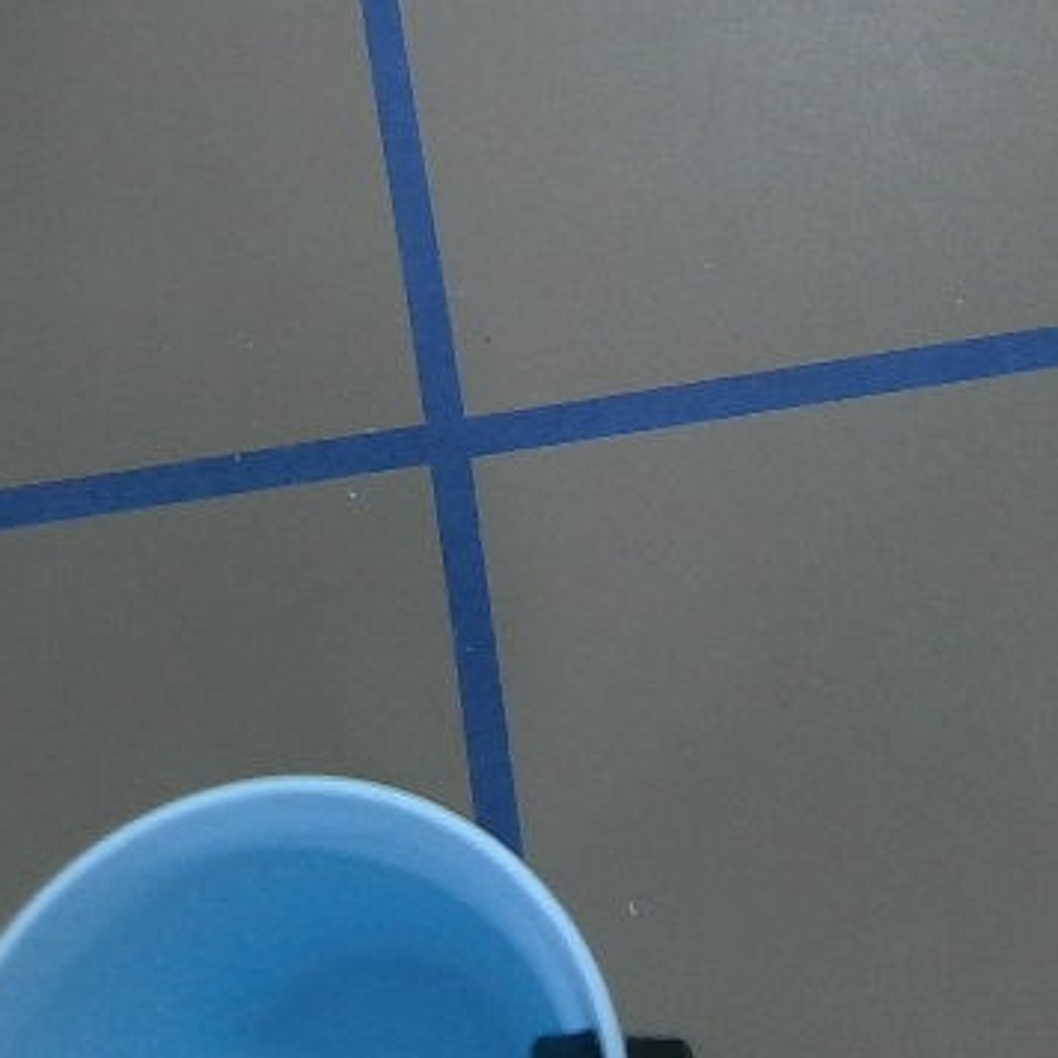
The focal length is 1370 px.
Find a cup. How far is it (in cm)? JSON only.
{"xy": [289, 931], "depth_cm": 21.8}
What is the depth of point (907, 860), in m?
0.306
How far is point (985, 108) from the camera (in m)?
0.348
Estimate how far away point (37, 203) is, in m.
0.358
